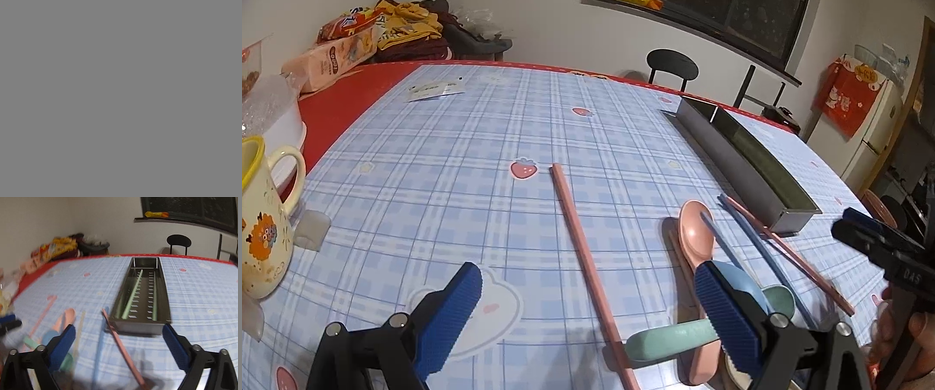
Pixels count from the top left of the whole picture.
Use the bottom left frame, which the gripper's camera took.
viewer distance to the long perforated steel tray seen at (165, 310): 17.5 cm
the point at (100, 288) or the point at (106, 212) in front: the point at (100, 288)
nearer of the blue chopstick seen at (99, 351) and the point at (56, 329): the blue chopstick seen at (99, 351)
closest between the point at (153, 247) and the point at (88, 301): the point at (88, 301)
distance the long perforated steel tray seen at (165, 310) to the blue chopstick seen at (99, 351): 12.8 cm
